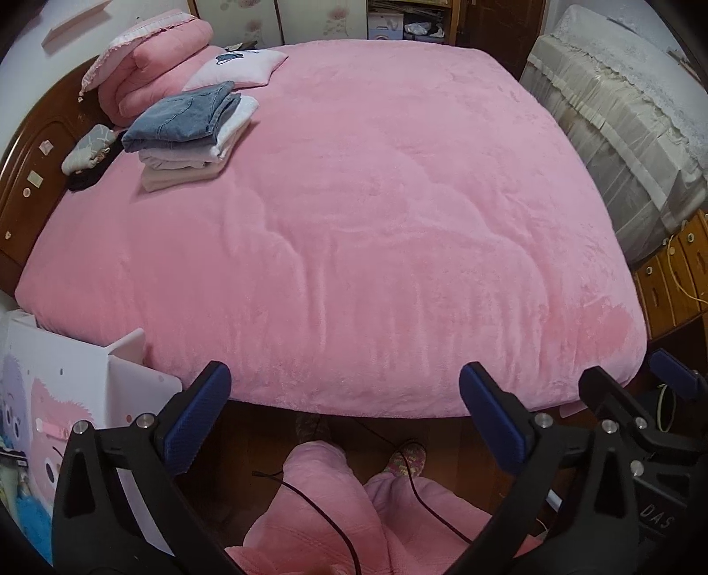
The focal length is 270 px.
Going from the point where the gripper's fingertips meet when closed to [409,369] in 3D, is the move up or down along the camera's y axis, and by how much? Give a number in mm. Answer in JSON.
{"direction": "down", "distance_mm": 91}

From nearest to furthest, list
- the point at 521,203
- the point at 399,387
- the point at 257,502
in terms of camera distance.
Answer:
the point at 399,387 < the point at 521,203 < the point at 257,502

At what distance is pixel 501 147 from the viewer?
1.953ft

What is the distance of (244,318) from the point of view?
1.365ft

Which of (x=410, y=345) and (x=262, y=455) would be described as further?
(x=262, y=455)

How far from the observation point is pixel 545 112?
72.3 cm

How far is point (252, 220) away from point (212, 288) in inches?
6.10

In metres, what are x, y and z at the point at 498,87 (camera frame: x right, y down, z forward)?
(0.603, -0.814, 0.792)

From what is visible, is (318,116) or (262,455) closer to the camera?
(318,116)

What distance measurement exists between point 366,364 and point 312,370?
80 millimetres

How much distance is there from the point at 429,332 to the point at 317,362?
0.568ft

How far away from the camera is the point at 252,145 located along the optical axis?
61.4 centimetres

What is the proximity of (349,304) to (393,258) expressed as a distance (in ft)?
0.362

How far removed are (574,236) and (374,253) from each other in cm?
47.8

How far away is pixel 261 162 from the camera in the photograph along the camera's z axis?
1.906ft

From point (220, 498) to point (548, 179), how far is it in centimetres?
168.6

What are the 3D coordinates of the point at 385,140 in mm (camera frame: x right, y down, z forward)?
(79, -350, 601)

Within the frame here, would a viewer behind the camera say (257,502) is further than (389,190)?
Yes

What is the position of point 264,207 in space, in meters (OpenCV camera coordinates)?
(-0.178, -0.154, 0.517)

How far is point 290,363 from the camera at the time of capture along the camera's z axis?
384 mm

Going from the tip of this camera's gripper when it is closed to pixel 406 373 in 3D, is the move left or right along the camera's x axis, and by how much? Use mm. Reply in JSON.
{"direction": "right", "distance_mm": 77}

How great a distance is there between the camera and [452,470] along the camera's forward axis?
0.899 m

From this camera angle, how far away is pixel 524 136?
62.9 centimetres

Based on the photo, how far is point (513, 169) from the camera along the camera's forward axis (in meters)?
0.558

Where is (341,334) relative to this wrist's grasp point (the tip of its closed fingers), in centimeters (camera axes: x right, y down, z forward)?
(-1.7, 4.1, 27.3)

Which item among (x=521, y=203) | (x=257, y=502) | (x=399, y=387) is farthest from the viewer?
(x=257, y=502)

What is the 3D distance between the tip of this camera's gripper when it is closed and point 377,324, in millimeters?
282
